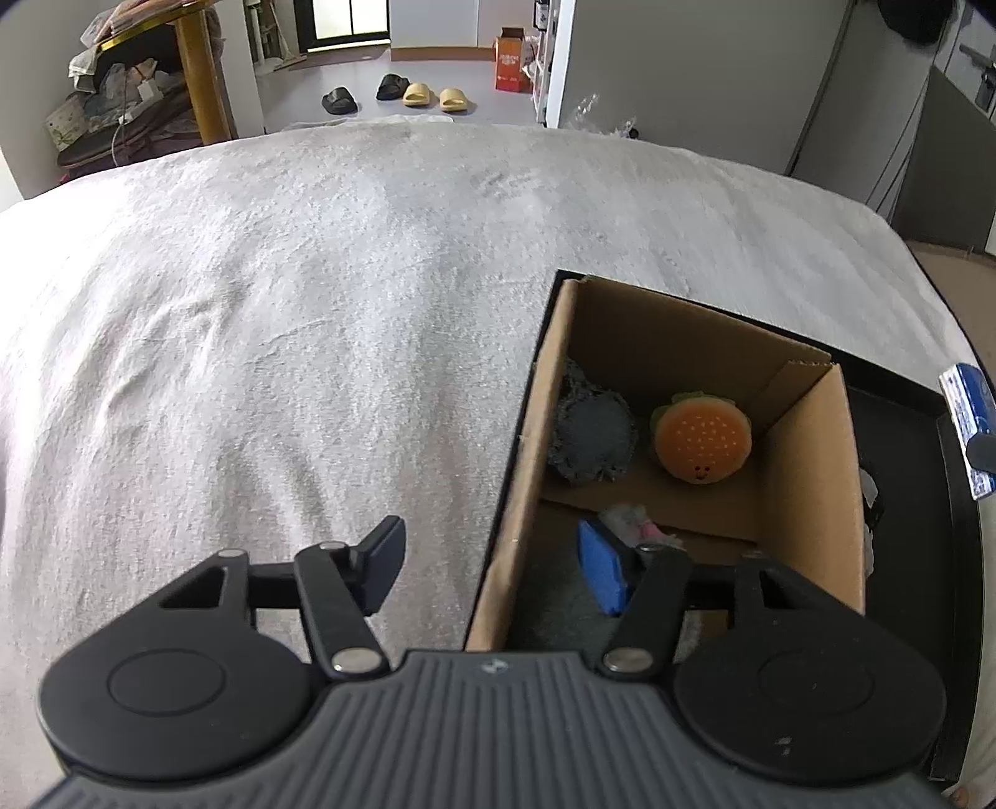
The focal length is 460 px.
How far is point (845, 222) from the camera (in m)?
0.451
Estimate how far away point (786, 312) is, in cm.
34.7
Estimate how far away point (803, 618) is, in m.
0.059
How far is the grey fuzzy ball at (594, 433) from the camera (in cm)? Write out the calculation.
Actual size ≈ 4.9 cm
Opposite edges: (585, 483), (604, 388)
Apparent size = √((604 − 585)² + (483 − 388)²) = 97 px
Distance = focal length × actual size ÷ apparent size = 460 × 4.9 ÷ 97 = 23.2 cm
